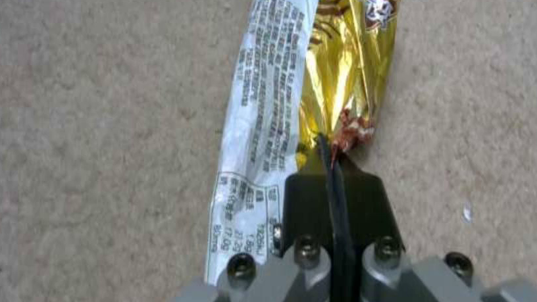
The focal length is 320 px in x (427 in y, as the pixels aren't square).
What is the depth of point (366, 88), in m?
0.151
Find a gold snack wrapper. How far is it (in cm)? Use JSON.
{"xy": [351, 46], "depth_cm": 15.5}
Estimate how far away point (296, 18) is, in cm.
16.3
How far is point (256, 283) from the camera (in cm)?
7.8
